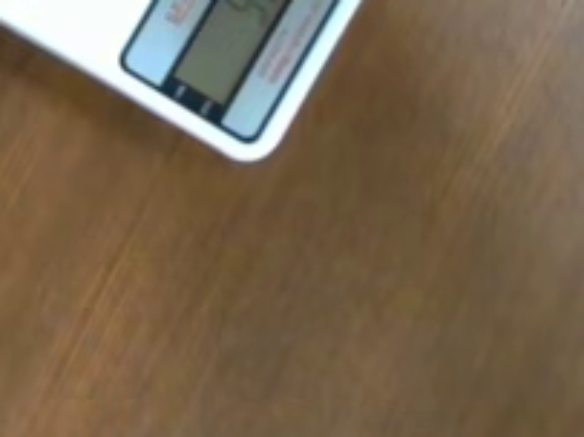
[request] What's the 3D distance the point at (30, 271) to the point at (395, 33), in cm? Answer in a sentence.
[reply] As the crow flies, the point at (30, 271) to the point at (395, 33) is 16.0 centimeters.
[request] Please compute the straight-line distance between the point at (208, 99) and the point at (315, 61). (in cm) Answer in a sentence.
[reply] As the crow flies, the point at (208, 99) to the point at (315, 61) is 4.0 centimeters.
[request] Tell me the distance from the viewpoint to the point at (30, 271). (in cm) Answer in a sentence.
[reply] Measured from the camera, the point at (30, 271) is 33.3 centimeters away.
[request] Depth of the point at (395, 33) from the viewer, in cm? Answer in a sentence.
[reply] In camera coordinates, the point at (395, 33) has a depth of 34.7 centimeters.
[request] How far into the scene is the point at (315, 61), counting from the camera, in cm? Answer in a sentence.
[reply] Measured from the camera, the point at (315, 61) is 32.9 centimeters away.
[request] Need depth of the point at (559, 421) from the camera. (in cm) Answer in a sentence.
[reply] From the viewpoint of this photo, the point at (559, 421) is 34.6 centimeters away.
